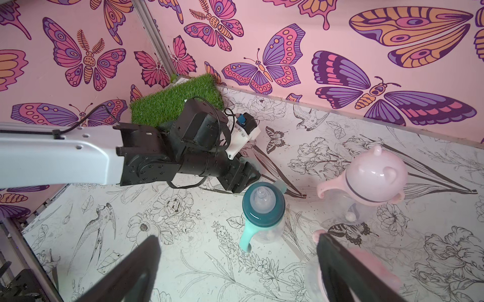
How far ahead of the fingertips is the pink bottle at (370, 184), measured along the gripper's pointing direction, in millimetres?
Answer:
About 131 mm.
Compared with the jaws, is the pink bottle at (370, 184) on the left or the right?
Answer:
Right.
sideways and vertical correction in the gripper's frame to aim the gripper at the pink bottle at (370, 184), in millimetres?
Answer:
184 mm right, 60 mm down.
